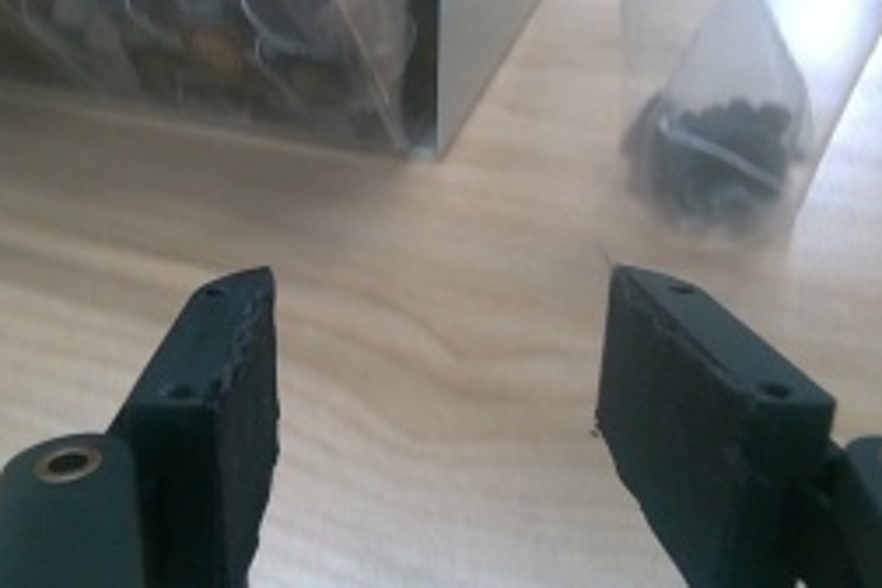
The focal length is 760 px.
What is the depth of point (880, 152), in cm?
22.1
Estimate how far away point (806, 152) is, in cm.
18.8
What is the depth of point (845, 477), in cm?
6.5
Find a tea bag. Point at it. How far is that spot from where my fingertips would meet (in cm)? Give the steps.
Where the fingertips would meet: pixel (436, 326), depth: about 11.2 cm
Tea bag: pixel (719, 131), depth: about 18.8 cm
Ahead = object depth - fingertip depth = 18.8 - 11.2 = 7.6 cm
Right of the fingertips: about 7.6 cm
Down from the fingertips: about -4.4 cm
Straight-line distance = sqrt(ahead^2 + right^2 + down^2) = sqrt(7.6^2 + 7.6^2 + (-4.4)^2) = 11.6 cm
